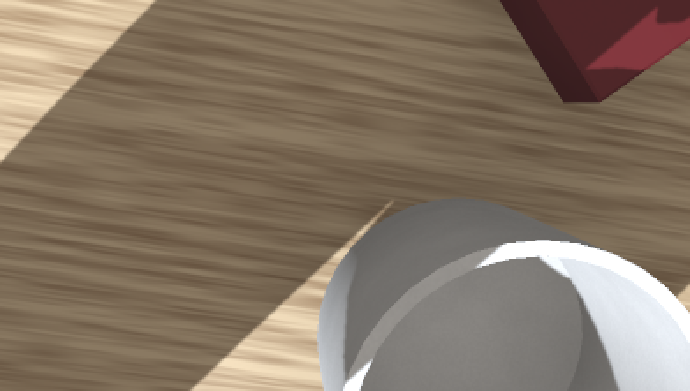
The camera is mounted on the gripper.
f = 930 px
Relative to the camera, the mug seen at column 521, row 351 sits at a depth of 25.2cm.
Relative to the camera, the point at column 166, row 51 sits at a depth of 24.2cm.
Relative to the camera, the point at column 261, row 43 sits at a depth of 24.3cm.
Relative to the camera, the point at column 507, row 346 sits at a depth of 25.2cm.
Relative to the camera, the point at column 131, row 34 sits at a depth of 24.1cm.
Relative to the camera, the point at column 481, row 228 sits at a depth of 19.2cm.
